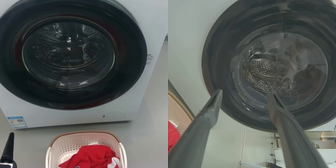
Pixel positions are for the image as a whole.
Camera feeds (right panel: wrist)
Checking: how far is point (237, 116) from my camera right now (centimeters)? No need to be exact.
48 cm
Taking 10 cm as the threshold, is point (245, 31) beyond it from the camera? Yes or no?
yes
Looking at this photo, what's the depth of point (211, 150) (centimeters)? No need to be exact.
72 cm
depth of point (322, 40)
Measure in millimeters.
295 mm
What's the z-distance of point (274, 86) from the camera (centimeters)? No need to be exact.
45 cm
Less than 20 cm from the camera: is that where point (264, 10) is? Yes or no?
no
